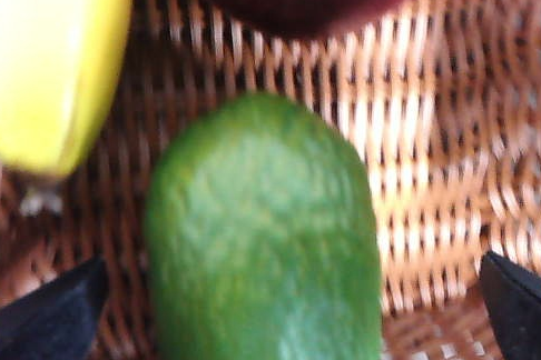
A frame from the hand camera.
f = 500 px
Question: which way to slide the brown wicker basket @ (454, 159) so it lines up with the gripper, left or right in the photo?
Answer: left

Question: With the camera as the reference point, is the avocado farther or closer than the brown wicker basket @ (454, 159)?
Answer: closer

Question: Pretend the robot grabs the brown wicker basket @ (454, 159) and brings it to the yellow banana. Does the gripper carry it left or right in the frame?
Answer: left

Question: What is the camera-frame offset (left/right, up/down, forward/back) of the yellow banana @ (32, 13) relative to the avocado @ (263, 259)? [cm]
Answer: left: 4, up: 5, back: 0

